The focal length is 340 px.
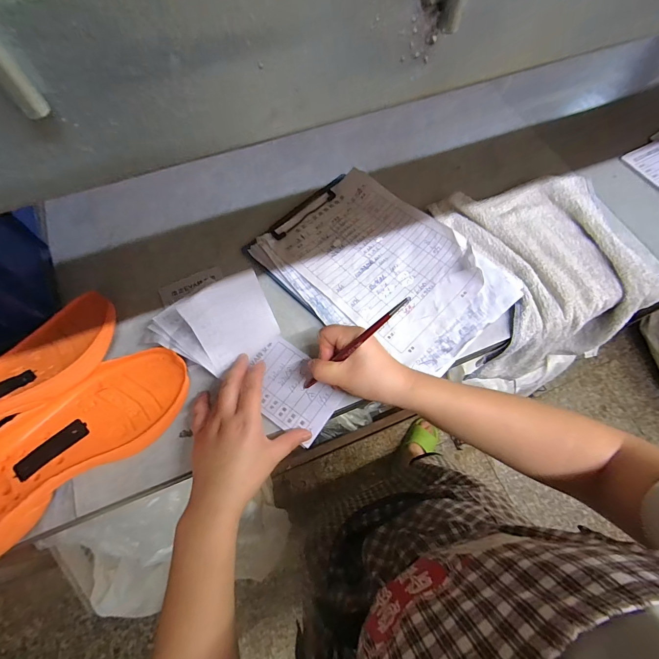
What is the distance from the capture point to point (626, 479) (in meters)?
0.289

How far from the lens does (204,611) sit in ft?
0.876

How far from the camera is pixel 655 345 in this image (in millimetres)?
1388

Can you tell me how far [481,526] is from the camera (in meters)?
0.396

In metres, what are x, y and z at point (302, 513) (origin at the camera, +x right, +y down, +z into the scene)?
(-0.093, 0.641, 1.192)

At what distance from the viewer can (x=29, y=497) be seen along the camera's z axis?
0.328 metres

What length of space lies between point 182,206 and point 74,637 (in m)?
1.431

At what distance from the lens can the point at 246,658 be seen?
1.059 metres

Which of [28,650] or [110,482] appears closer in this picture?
[110,482]

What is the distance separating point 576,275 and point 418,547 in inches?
15.81

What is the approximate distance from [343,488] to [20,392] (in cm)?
110.3

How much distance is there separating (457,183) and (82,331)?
570 millimetres

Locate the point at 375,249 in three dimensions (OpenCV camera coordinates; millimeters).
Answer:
(64, -112, 480)

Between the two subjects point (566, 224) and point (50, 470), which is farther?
point (566, 224)

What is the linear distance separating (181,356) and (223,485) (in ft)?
0.500

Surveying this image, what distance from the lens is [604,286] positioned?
464 millimetres

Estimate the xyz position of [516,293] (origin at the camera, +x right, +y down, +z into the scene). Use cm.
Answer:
(22.9, -4.5, 41.8)

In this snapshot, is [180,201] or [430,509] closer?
[430,509]

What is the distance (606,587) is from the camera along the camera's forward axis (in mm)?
185

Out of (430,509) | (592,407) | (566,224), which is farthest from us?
(592,407)

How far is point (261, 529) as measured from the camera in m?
0.845

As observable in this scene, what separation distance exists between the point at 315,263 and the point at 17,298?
34.2cm

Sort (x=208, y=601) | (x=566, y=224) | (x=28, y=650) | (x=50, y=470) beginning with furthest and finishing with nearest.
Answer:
(x=28, y=650)
(x=566, y=224)
(x=50, y=470)
(x=208, y=601)
